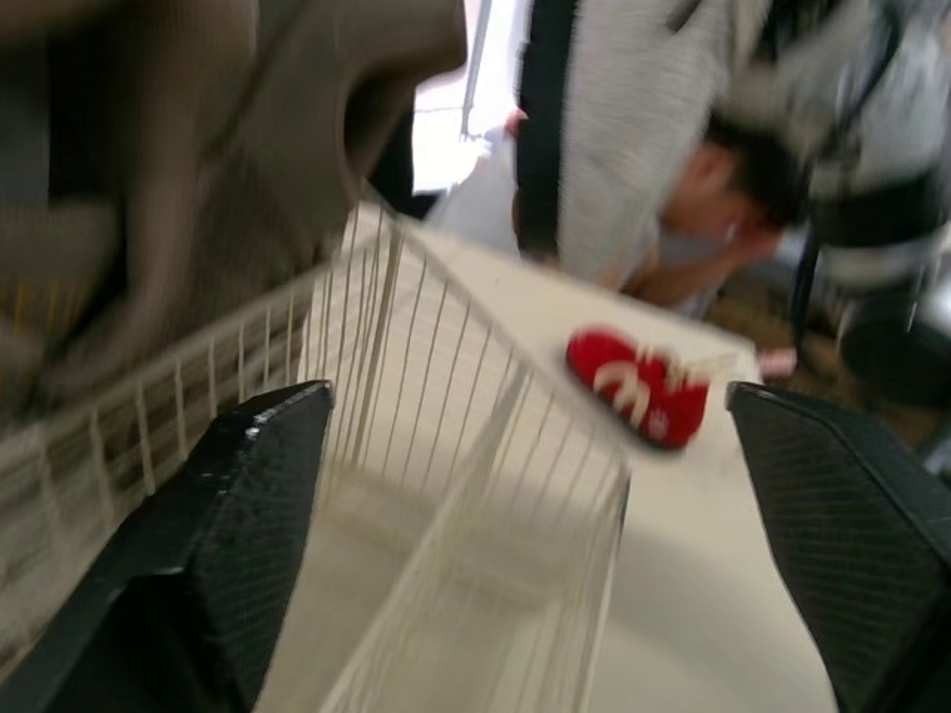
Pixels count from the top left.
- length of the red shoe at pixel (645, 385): 6 in
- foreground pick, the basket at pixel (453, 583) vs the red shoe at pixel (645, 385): the basket
